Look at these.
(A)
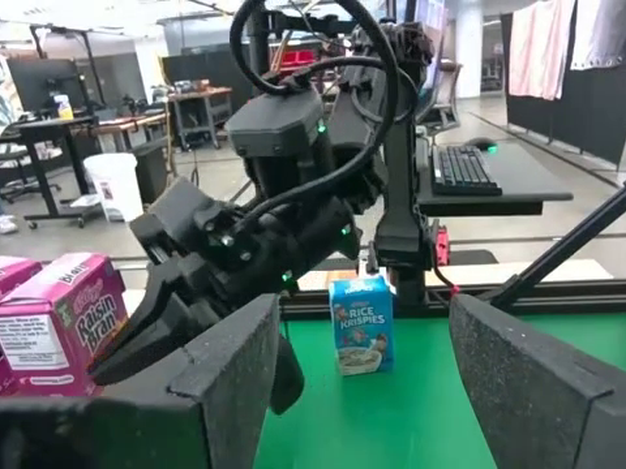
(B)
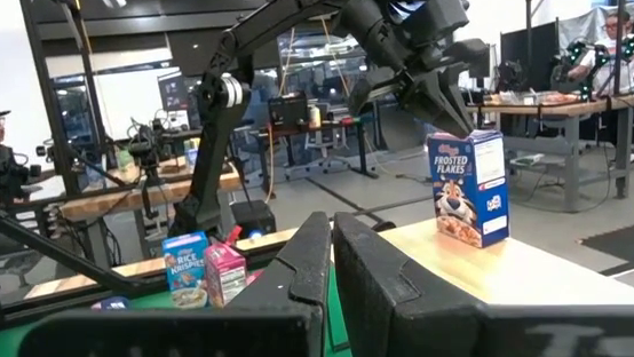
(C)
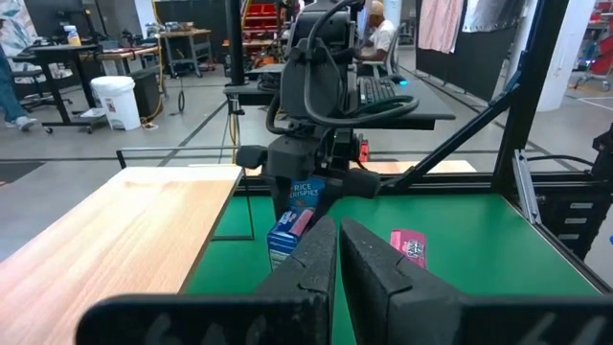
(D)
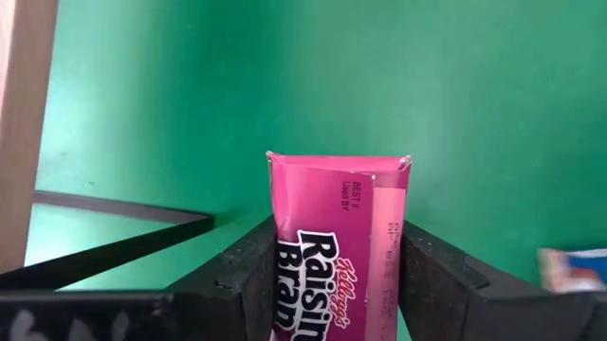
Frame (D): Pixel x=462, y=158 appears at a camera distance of 0.20 meters.
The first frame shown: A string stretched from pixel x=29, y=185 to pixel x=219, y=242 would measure 5.29 meters.
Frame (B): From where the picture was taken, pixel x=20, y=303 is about 0.57 meters away.
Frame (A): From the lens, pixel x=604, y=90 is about 3.91 meters away.
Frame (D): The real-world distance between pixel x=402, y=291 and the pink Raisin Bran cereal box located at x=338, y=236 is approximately 0.03 meters.
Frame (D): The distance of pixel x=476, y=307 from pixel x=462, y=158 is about 0.16 meters.
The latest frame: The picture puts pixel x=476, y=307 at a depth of 0.06 meters.
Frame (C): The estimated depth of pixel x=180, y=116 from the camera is 3.98 meters.
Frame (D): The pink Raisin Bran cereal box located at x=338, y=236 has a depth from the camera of 0.08 meters.
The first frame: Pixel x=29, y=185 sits 4.60 meters from the camera.
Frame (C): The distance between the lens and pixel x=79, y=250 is 0.32 meters.
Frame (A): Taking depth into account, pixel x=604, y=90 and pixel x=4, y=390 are 4.93 meters apart.
